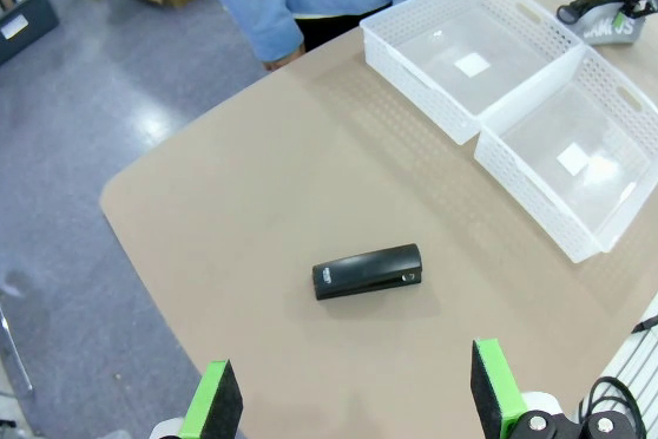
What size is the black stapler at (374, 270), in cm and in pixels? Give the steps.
True size: about 11.4 cm
Edge pixels: (312, 281), (422, 262)
Size in pixels = sqrt((422 - 312)^2 + (281 - 262)^2) = 112 px
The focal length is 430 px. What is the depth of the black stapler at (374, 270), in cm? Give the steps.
Depth = focal length * true size / size in pixels = 430 * 11.4 / 112 = 43.8 cm
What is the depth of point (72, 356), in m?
1.335
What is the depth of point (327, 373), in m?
0.439
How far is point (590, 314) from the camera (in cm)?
45.1
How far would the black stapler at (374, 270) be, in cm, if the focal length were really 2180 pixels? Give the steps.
Depth = focal length * true size / size in pixels = 2180 * 11.4 / 112 = 221.9 cm
